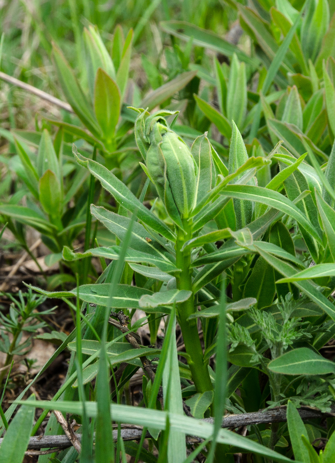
<question>Please work out how wide the bud cluster at stem tip at column 167, row 163 is. Answer in inches. Reply in plain English.</question>
<answer>A grasp on the bud cluster at stem tip at column 167, row 163 requires a jaw opening of about 0.9 inches.</answer>
<question>Do you know how wide the leafy plant stem at column 185, row 314 is (inches)? Reply in plain English.</question>
<answer>The leafy plant stem at column 185, row 314 measures 0.3 inches across.</answer>
<question>How far off is the lance-shaped leaf at column 173, row 399 from the leafy plant stem at column 185, row 314 (inches)? Reply in plain English.</question>
<answer>The estimated distance from the lance-shaped leaf at column 173, row 399 to the leafy plant stem at column 185, row 314 is 1.9 inches.</answer>
<question>What's the physical length of the leafy plant stem at column 185, row 314 (inches)? Reply in plain English.</question>
<answer>At its longest, the leafy plant stem at column 185, row 314 measures roughly 3.4 inches.</answer>
<question>how long the bud cluster at stem tip at column 167, row 163 in real life
Answer in inches. Reply in plain English.</question>
<answer>Physically, the bud cluster at stem tip at column 167, row 163 is about 2.2 inches in length.</answer>
